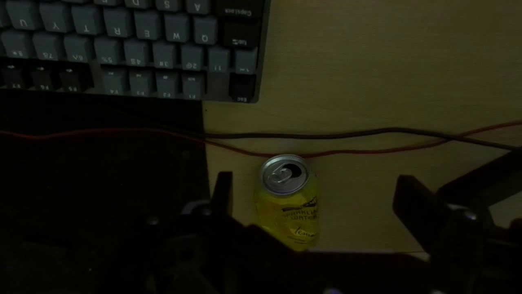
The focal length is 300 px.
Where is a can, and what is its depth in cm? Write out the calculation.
Pixel: (287, 216)
Edges: (254, 203), (318, 202)
Apparent span = √((318 − 254)² + (203 − 202)²) = 64 px
Real span ≈ 6.8 cm
Distance from the camera = focal length × real span / apparent span = 300 × 6.8 / 64 = 31.9 cm
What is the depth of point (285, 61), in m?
0.258
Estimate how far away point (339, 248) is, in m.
0.485
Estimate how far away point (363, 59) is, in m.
0.264
